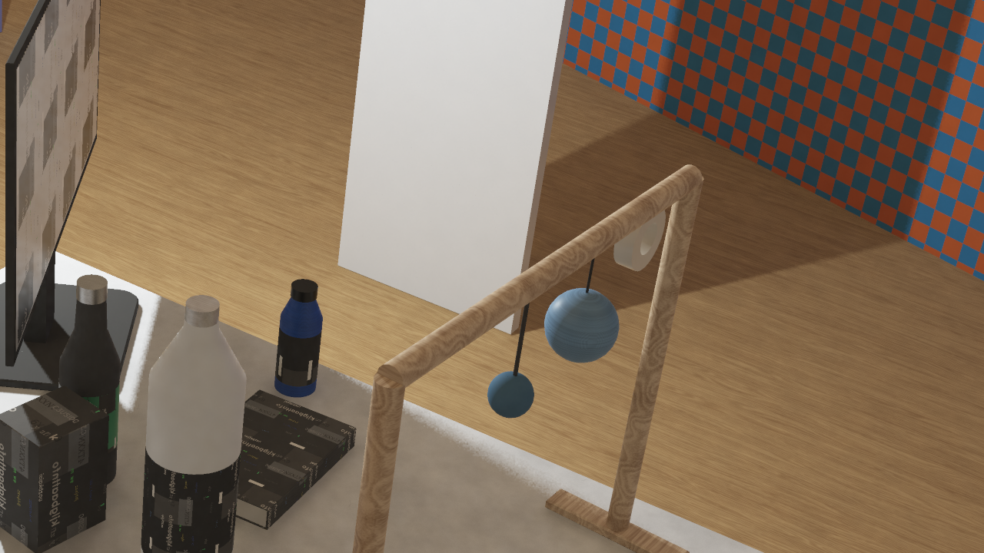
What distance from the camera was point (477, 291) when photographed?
140.92 inches

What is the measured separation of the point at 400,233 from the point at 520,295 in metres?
2.20

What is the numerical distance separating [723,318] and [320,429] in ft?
6.38

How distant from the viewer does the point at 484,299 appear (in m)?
1.41

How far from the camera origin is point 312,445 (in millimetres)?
1913

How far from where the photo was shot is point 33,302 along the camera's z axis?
6.092 ft

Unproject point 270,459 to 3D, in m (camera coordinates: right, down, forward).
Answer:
(-0.234, 0.194, 1.880)

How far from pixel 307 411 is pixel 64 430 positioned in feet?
1.10

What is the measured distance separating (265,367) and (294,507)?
0.27 m

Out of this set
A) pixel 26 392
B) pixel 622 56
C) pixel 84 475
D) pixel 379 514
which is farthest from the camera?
pixel 622 56

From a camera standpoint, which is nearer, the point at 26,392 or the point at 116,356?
the point at 116,356

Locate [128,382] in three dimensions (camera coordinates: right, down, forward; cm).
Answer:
(-41.1, 12.0, 201.3)

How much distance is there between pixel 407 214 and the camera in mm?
3589

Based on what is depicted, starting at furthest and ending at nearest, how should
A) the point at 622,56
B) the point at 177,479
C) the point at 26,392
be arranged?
the point at 622,56
the point at 26,392
the point at 177,479

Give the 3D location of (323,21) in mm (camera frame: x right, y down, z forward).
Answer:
(-465, -704, 4901)

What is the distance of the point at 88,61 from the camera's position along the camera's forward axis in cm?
209.1

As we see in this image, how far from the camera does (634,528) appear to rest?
1.88 meters

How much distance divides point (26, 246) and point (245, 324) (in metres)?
1.71

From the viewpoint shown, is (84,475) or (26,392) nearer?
(84,475)

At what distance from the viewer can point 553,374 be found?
3.48m

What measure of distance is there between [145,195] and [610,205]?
1.06 metres

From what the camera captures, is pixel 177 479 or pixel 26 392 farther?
pixel 26 392

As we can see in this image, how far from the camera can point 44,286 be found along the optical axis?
6.573 ft
